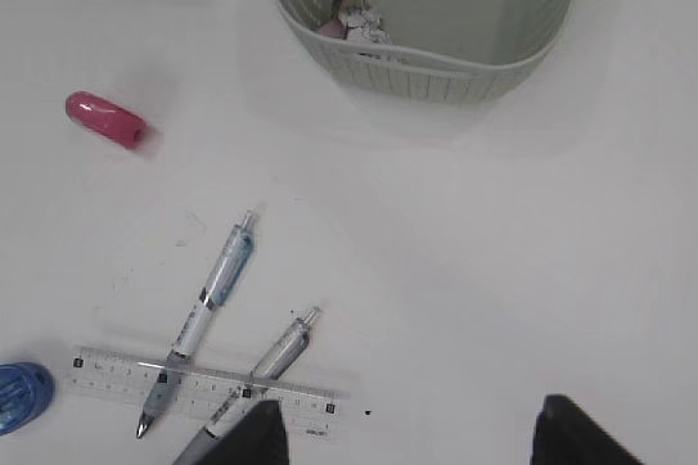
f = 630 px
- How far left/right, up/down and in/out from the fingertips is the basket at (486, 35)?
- Right 5.6 centimeters, up 5.1 centimeters, forward 32.5 centimeters.
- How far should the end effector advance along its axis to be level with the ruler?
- 22.4 centimeters.
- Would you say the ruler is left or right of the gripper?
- Left.
